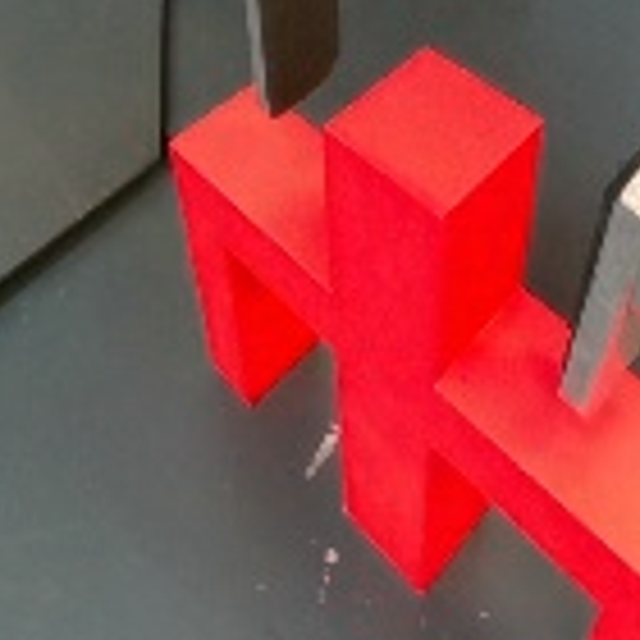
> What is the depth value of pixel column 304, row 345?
~240 mm
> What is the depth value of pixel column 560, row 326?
~148 mm
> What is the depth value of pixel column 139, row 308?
~259 mm
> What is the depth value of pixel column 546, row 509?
~133 mm
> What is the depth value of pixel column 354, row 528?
~206 mm
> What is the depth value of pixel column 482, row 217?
~132 mm
